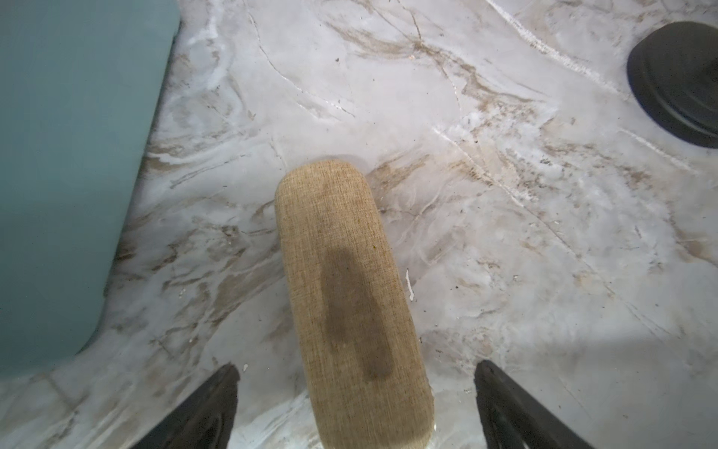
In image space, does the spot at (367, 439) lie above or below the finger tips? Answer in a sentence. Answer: The spot at (367, 439) appears below the finger tips in the image.
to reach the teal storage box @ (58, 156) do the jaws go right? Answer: No
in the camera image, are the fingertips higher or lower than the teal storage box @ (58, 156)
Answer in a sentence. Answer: In the camera image, the fingertips appear lower than the teal storage box @ (58, 156).
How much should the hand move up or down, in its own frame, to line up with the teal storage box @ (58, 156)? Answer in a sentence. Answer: It's 65 millimeters up in the gripper's frame.
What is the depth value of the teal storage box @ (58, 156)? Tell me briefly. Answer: About 119 millimeters.
